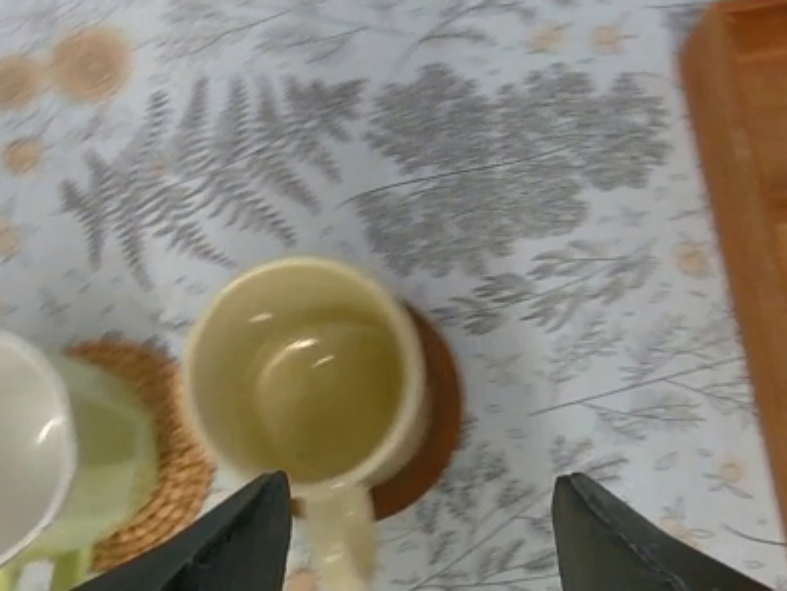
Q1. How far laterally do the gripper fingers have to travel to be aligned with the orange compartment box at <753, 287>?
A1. Right: 5.6 inches.

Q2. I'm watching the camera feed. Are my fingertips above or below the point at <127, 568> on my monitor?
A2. Above.

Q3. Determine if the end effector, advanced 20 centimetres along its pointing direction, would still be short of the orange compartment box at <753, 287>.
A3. No.

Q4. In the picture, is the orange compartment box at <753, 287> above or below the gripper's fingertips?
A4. Above.

